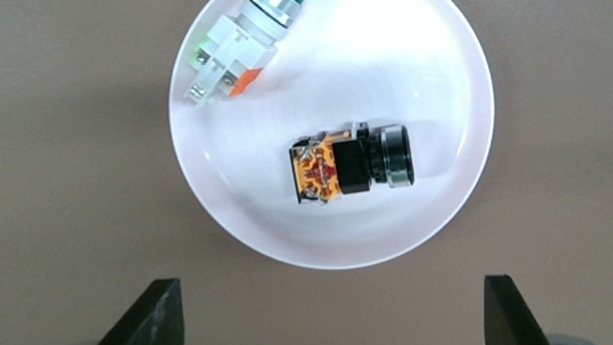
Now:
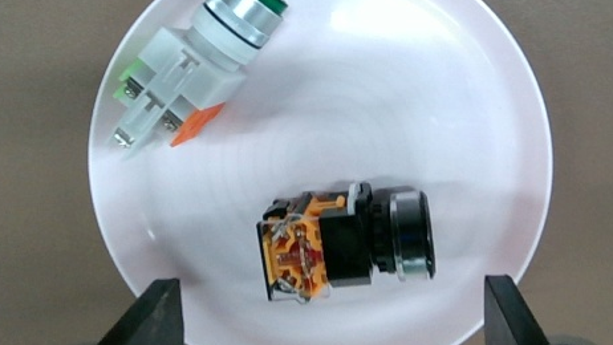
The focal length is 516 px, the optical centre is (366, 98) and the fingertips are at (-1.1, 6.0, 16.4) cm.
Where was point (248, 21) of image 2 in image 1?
[280, 9]
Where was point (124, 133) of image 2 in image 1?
[197, 87]
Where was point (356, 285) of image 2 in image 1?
[359, 192]
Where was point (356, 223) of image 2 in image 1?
[358, 146]
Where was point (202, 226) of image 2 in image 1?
[248, 158]
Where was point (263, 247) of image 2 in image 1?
[294, 165]
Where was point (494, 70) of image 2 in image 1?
[452, 39]
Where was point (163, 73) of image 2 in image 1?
[224, 45]
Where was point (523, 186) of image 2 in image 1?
[475, 120]
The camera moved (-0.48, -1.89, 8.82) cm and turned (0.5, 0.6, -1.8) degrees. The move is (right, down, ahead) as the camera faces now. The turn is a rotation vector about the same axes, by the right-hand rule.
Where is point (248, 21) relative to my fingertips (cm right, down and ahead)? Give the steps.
In image 1: (280, 9)
Lens distortion: small
With the camera's turn undone = (280, 9) rotated by (-0.5, -0.6, 1.8) degrees = (277, 11)
Shift in x = 277 − 248 = 29 px
Pixels from centre = 277 − 366 = -89 px
Depth = (focal length × move right − pixels from centre × move ahead) / shift = (516 × (-0.48) − (-89) × 8.82) / 29 = (-247.68 − (-784.98)) / 29 = 537.3 / 29 = 18.5 cm
Right of the camera = (x − centre x) × depth / focal length = (248 − 366) × 18.5 / 516 = -4.2 cm
Down from the camera = (y − centre y) × depth / focal length = (21 − 98) × 18.5 / 516 = -2.8 cm
From the fingertips = (right, down, depth) − fingertips = (-4.2, -2.8, 18.5) − (-1.1, 6.0, 16.4) = (-3.1, -8.8, 2.1) cm
If I closed now, would that point be between the fingertips? no
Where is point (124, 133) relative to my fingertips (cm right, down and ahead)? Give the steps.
In image 1: (197, 87)
Lens distortion: small
With the camera's turn undone = (197, 87) rotated by (-0.5, -0.6, 1.8) degrees = (191, 86)
Shift in x = 191 − 124 = 67 px
Pixels from centre = 191 − 366 = -175 px
Depth = (focal length × move right − pixels from centre × move ahead) / shift = (516 × (-0.48) − (-175) × 8.82) / 67 = (-247.68 − (-1543.5)) / 67 = 1295.82 / 67 = 19.3 cm
Right of the camera = (x − centre x) × depth / focal length = (124 − 366) × 19.3 / 516 = -9.1 cm
Down from the camera = (y − centre y) × depth / focal length = (133 − 98) × 19.3 / 516 = 1.3 cm
From the fingertips = (right, down, depth) − fingertips = (-9.1, 1.3, 19.3) − (-1.1, 6.0, 16.4) = (-8.0, -4.7, 2.9) cm
If I closed now, would that point be between the fingertips? no
